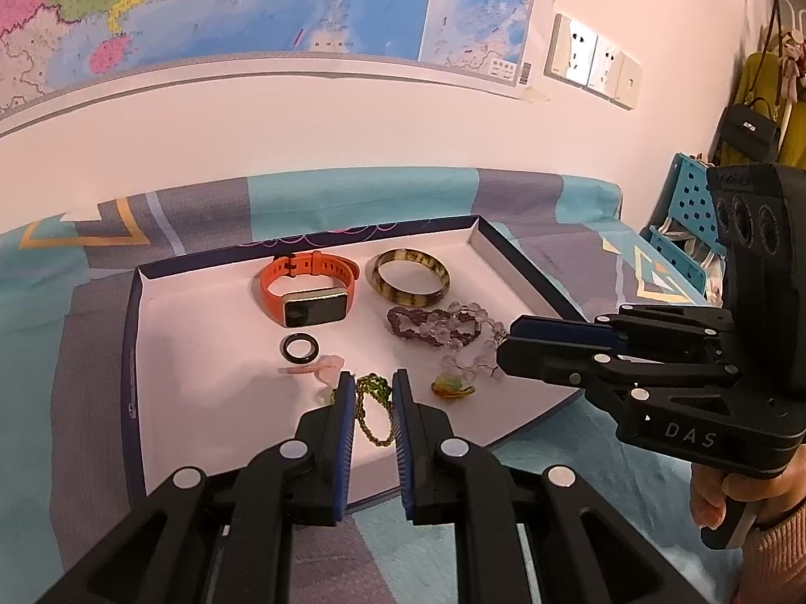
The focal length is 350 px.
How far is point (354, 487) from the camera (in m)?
0.155
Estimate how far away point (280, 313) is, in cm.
21.7
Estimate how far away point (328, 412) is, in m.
0.098
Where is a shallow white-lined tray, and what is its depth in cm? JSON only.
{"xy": [214, 401], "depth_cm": 17.7}
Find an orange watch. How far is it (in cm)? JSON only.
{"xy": [300, 309], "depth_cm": 21.7}
